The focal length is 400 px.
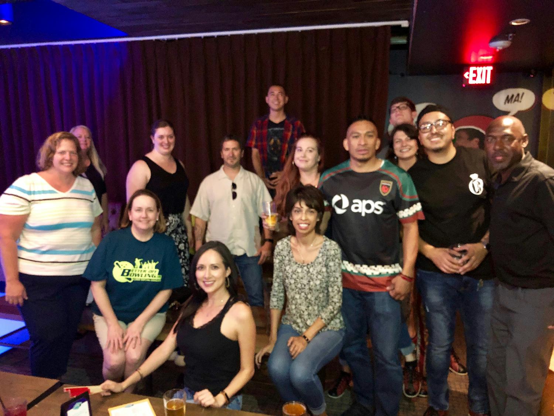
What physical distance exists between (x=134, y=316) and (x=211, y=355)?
0.77 m

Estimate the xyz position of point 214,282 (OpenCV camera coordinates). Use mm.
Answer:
(-289, 341, 1825)

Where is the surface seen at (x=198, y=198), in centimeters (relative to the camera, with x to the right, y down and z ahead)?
(-57, -7, 291)

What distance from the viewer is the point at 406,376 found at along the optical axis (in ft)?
8.76

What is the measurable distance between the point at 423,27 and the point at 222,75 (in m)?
2.19

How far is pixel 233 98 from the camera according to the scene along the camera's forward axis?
431 cm

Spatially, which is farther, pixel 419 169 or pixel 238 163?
pixel 238 163

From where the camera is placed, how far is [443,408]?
7.23 feet

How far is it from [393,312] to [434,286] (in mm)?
283

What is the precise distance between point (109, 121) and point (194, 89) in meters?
1.12

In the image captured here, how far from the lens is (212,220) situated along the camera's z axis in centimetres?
288

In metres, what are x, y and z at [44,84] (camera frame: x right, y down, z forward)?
(-2.82, -1.50, 4.82)

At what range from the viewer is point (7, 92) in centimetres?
498

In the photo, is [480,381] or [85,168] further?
[85,168]

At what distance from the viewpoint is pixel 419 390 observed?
8.56 feet

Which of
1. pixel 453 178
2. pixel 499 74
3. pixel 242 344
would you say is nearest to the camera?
pixel 242 344

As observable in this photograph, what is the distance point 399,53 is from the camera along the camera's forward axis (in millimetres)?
4348

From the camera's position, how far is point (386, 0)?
3.20 meters

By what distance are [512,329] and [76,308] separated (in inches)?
93.8

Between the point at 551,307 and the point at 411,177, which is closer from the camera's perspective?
the point at 551,307

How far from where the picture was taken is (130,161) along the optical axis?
466 centimetres

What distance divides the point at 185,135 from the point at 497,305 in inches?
138

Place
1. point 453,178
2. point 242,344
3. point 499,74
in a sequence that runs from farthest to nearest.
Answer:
point 499,74 > point 453,178 > point 242,344
